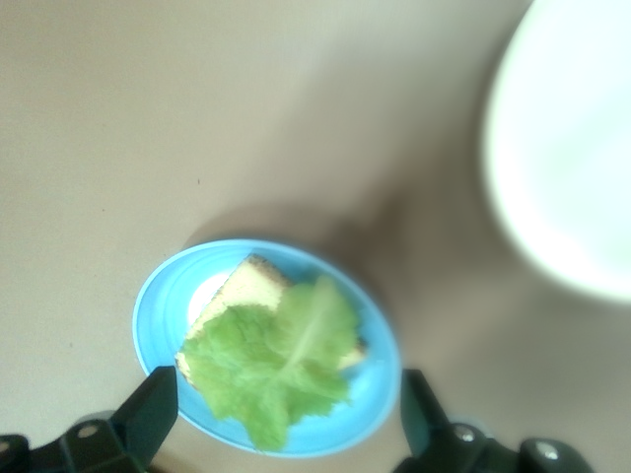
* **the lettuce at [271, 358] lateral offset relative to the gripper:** left 2.0 centimeters
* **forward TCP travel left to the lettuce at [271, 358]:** 9.4 centimeters
